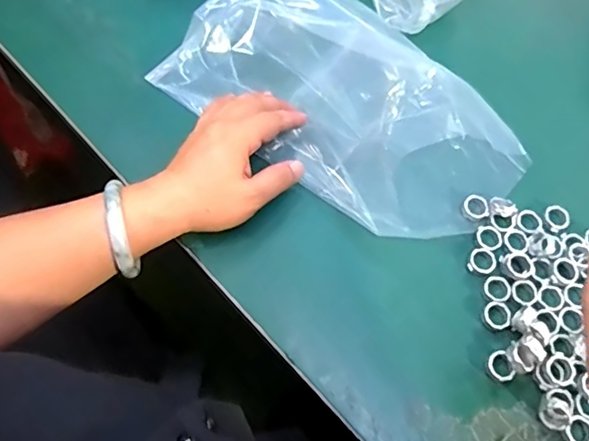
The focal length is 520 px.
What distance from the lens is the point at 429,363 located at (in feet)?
1.203

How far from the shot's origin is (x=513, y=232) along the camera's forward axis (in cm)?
40.5

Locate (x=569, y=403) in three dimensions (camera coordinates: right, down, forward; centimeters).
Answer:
(19.1, 12.6, 35.3)

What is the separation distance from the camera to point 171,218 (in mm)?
354

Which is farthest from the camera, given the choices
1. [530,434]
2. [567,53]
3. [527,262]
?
[567,53]

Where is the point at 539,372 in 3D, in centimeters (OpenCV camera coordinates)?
(17.3, 10.7, 36.1)

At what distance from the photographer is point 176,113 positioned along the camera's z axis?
1.462ft

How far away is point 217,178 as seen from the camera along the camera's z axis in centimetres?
35.7

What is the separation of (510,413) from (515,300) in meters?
0.080

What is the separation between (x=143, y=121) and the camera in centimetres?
44.2

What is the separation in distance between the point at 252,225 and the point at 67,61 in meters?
0.227

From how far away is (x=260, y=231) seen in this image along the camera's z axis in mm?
399

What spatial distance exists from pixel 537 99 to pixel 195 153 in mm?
332

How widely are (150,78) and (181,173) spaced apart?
0.130m

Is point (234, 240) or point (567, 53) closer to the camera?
point (234, 240)

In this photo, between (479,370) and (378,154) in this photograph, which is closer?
(479,370)

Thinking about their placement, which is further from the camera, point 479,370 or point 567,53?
point 567,53

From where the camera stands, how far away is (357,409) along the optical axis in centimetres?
35.1

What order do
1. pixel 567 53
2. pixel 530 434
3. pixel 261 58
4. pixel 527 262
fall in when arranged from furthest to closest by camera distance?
1. pixel 567 53
2. pixel 261 58
3. pixel 527 262
4. pixel 530 434

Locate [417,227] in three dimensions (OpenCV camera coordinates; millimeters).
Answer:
(97, 6, 405)

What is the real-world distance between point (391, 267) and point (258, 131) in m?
0.143

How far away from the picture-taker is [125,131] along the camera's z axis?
44.2cm

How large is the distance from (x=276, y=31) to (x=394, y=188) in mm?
163
